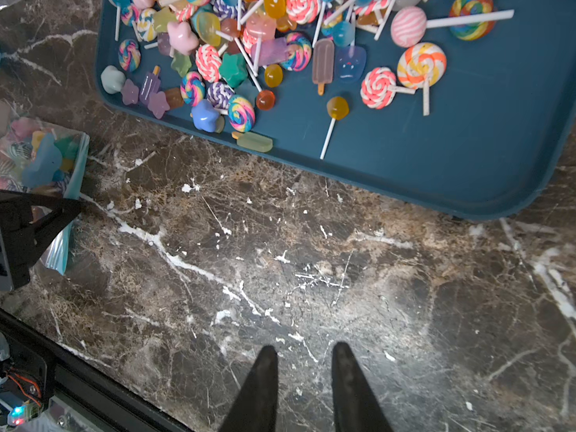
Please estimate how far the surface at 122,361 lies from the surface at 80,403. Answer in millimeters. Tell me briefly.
As the crow flies, the surface at 122,361 to the surface at 80,403 is 97 millimeters.
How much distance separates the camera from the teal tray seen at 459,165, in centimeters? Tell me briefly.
From the lens, the teal tray seen at 459,165 is about 16.3 centimeters away.
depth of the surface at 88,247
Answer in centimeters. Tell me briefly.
Looking through the camera, the surface at 88,247 is about 31.1 centimeters away.
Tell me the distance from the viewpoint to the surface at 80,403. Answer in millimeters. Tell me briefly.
From the lens, the surface at 80,403 is about 337 millimeters away.
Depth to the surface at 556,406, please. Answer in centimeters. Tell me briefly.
The surface at 556,406 sits 15.8 centimeters from the camera.
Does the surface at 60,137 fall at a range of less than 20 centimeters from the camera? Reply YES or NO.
NO
